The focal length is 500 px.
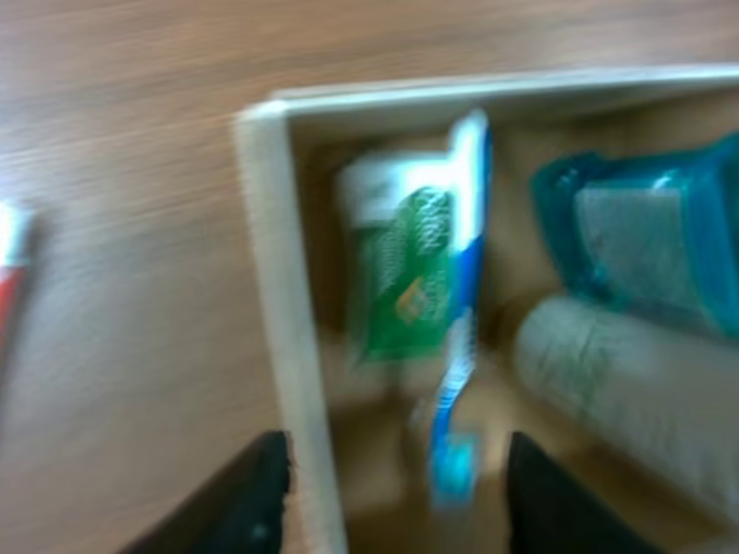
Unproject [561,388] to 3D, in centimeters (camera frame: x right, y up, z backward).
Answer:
(7.7, -4.5, -19.6)

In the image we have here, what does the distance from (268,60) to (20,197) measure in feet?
0.379

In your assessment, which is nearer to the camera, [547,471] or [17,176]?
[547,471]

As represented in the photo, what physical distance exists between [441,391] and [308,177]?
0.408 feet

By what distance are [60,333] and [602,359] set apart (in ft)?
0.722

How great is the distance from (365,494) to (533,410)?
0.322ft

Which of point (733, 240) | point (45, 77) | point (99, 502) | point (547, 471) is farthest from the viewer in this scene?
point (99, 502)

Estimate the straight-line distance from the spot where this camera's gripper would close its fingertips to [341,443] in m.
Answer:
0.162

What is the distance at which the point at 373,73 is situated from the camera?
0.227 metres

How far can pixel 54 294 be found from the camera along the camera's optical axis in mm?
217

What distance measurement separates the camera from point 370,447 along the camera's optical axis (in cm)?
25.1

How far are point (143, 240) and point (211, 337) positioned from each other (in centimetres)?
5.1

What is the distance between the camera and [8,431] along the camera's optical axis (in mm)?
222

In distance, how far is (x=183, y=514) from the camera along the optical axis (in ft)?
0.211

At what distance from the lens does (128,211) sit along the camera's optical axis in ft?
0.715

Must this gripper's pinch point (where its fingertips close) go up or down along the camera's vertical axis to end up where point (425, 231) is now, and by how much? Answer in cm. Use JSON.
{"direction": "up", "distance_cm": 5.3}

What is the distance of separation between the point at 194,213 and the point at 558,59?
0.617ft

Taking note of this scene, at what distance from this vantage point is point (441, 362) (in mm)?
253

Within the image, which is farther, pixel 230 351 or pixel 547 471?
pixel 230 351

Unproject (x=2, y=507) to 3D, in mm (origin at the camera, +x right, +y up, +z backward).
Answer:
(-159, -100, -226)

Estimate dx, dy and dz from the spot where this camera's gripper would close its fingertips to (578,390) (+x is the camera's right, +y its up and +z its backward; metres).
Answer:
(0.074, -0.009, -0.090)

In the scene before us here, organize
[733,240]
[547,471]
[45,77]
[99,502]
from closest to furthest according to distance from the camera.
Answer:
[547,471] → [733,240] → [45,77] → [99,502]

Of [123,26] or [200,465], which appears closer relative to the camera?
[123,26]

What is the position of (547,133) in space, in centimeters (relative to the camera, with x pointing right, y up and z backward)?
(8.8, 7.1, -24.2)

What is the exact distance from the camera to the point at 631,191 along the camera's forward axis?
175mm

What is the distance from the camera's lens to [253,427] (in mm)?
241

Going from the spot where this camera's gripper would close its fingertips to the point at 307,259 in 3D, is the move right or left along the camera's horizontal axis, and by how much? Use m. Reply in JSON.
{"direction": "left", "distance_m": 0.033}
